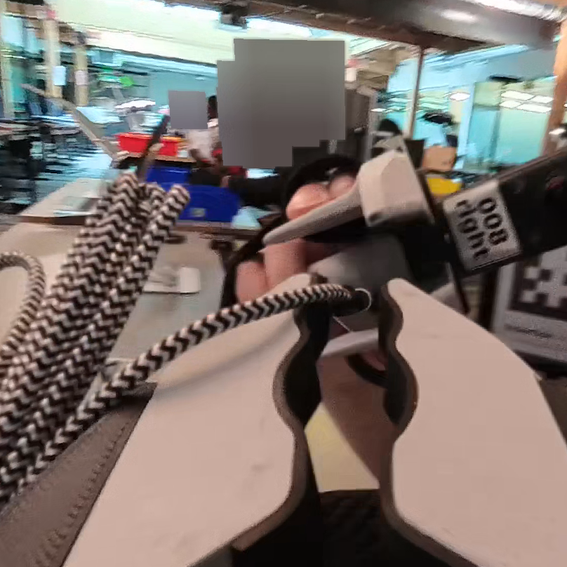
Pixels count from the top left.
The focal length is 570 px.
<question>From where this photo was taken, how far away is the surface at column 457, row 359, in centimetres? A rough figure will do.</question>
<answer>9cm</answer>
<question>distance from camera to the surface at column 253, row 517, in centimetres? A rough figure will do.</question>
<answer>7cm</answer>
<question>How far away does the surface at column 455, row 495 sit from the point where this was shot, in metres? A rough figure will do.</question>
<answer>0.07m</answer>
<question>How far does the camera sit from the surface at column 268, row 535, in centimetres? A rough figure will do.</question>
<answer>7cm</answer>
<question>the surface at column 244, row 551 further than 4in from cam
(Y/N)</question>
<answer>N</answer>
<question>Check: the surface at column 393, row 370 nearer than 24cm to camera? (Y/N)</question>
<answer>Y</answer>
